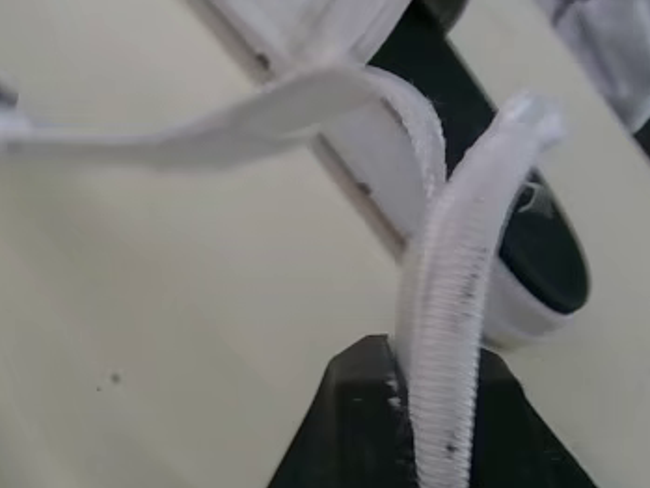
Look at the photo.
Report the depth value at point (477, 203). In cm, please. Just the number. 7.5
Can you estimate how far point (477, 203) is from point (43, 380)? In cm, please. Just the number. 8.4
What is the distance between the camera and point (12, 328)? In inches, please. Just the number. 4.9
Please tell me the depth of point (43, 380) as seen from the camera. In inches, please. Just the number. 4.8
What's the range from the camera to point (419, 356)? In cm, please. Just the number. 7.1
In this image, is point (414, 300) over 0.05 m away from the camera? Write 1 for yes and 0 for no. 1
